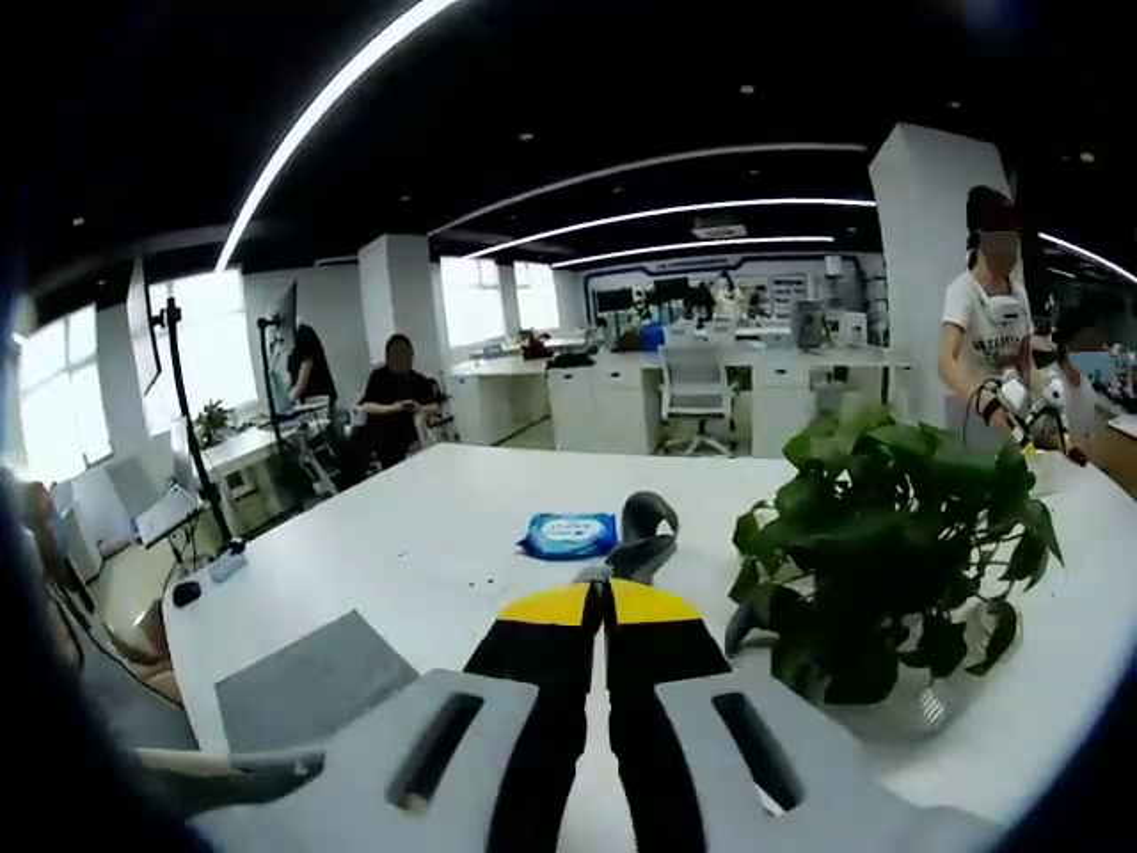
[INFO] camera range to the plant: 19.8 centimeters
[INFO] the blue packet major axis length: 16.8 centimeters
